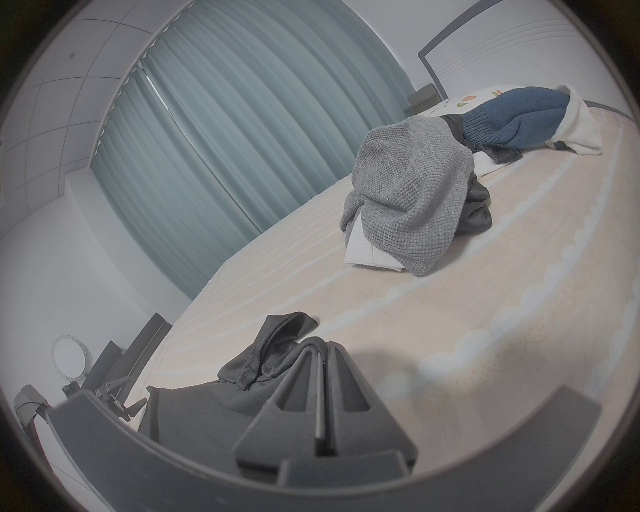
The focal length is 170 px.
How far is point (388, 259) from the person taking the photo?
0.16m

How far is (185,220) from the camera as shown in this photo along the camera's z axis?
144.3cm

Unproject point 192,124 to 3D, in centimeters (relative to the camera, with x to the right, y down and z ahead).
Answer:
(-105.6, -109.7, 100.5)

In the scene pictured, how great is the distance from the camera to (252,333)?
243 mm

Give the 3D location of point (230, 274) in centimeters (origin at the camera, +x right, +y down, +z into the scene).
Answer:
(-40.2, 8.1, 72.7)

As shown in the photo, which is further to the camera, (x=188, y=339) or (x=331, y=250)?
(x=188, y=339)

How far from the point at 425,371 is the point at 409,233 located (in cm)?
10.2

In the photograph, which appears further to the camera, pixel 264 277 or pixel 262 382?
pixel 264 277

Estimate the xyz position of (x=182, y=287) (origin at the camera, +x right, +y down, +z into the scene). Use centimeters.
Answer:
(-187.2, 42.6, 196.1)

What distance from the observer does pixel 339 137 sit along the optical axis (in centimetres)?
109.3

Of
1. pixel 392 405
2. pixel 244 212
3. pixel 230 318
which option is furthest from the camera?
pixel 244 212

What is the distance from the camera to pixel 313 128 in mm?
1065

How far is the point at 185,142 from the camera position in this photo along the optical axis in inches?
42.31

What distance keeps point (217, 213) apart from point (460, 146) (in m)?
1.69

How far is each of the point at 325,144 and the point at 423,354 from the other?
1.35m

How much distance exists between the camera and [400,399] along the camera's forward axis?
0.08m

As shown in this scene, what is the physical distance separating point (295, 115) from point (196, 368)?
1.45 m

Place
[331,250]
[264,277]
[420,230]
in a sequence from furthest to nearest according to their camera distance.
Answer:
[264,277] > [331,250] > [420,230]

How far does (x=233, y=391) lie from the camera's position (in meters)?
0.15

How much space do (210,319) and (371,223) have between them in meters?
0.49

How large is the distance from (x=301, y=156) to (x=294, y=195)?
0.30 meters

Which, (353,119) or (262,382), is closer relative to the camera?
(262,382)

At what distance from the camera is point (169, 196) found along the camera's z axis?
51.81 inches
